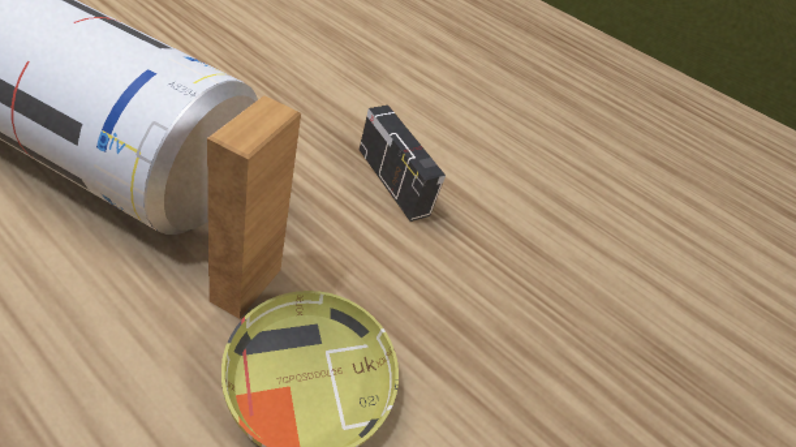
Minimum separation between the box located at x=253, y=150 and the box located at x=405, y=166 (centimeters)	6.7
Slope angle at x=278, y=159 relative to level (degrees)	90
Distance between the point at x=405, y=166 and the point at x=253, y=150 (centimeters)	10.9
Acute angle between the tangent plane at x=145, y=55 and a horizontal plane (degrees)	3
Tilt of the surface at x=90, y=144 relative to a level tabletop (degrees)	66
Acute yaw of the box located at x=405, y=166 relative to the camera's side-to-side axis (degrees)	60
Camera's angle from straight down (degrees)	44
